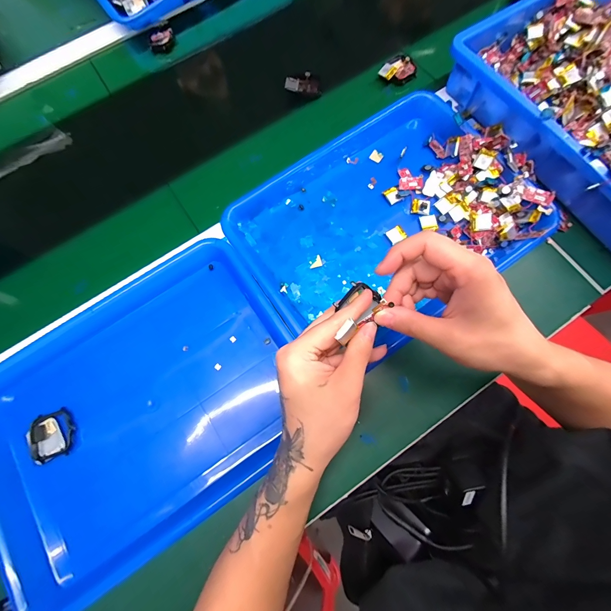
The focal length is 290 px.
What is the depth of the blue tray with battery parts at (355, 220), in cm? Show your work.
Endpoints: (222, 224), (559, 215)
Physical span ≈ 40.6 cm
Apparent span = √((559 - 222)² + (224 - 215)²) = 337 px
Depth = focal length · physical span / apparent span = 290 · 40.6 / 337 = 34.9 cm
